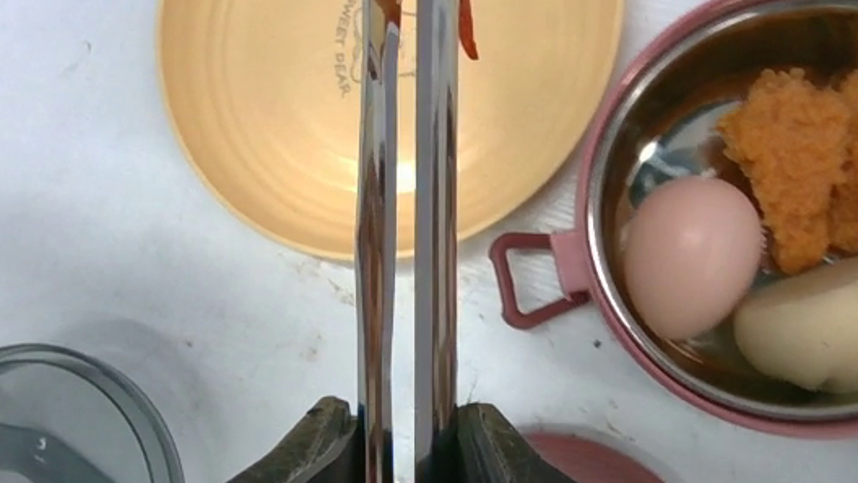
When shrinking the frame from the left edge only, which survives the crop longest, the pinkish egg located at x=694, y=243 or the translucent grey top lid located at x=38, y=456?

the pinkish egg

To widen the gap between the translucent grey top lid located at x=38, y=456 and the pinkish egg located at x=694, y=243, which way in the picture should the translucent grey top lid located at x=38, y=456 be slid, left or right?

left

